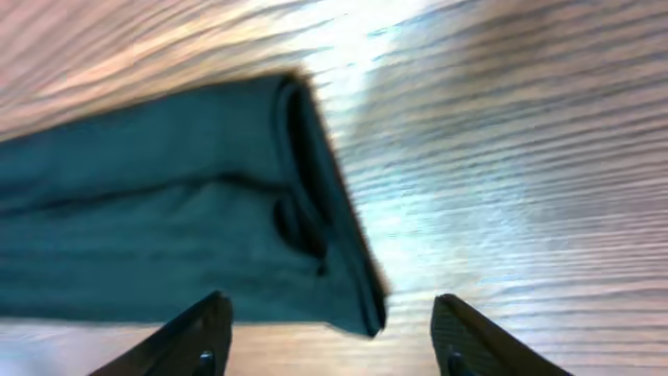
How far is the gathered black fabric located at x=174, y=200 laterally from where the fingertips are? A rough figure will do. left: 9 cm
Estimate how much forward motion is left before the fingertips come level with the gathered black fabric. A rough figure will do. 10 cm
